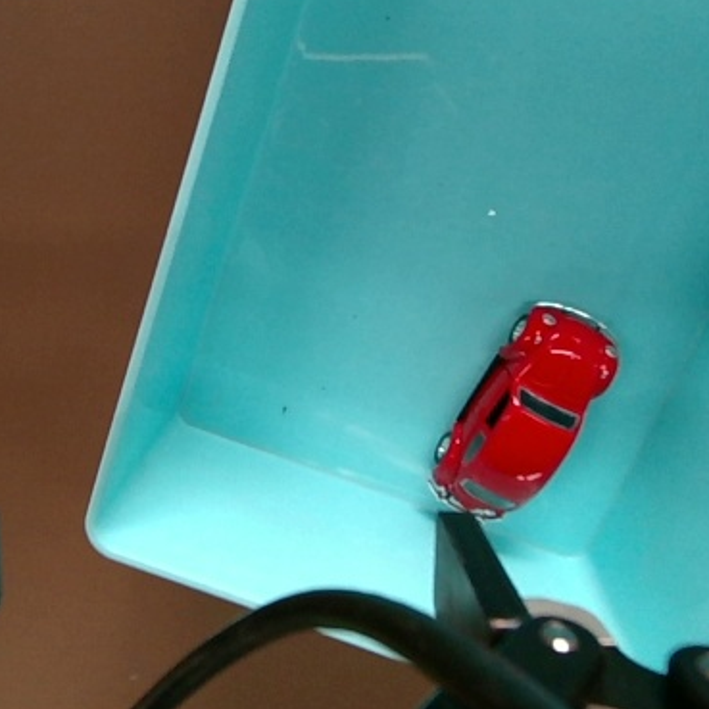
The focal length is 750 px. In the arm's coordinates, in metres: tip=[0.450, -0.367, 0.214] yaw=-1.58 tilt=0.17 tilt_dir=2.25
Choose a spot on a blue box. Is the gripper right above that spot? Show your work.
Blue box: pixel (550, 50)
Where the gripper would land: (298, 287)
Offset right in the picture ≈ 0.109 m
Offset up in the picture ≈ 0.108 m
Picture right, in the arm's axes = (cos(yaw), sin(yaw)) = (cos(-1.58), sin(-1.58)) = (-0.009, -1.000)
Picture up, in the arm's axes = (-sin(yaw), cos(yaw)) = (1.000, -0.009)
Move = offset right · picture right + offset up · picture up = 0.109 · (-0.009, -1.000) + 0.108 · (1.000, -0.009) = (0.107, -0.110) m
Target = tip + move = (0.450, -0.367) + (0.107, -0.110) = (0.557, -0.477) m
Length of the move = √(0.107² + (-0.110)²) = 0.153 m
Lined up (within 0.02 m)? 0.153 ≥ 0.02, so no
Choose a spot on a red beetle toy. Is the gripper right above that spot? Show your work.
Red beetle toy: pixel (512, 435)
Where the gripper would land: (298, 287)
Offset right in the picture ≈ 0.097 m
Offset up in the picture ≈ -0.058 m
Picture right, in the arm's axes = (cos(yaw), sin(yaw)) = (cos(-1.58), sin(-1.58)) = (-0.009, -1.000)
Picture up, in the arm's axes = (-sin(yaw), cos(yaw)) = (1.000, -0.009)
Move = offset right · picture right + offset up · picture up = 0.097 · (-0.009, -1.000) + (-0.058) · (1.000, -0.009) = (-0.059, -0.096) m
Target = tip + move = (0.450, -0.367) + (-0.059, -0.096) = (0.391, -0.463) m
Length of the move = √((-0.059)² + (-0.096)²) = 0.113 m
Lined up (within 0.02 m)? 0.113 ≥ 0.02, so no
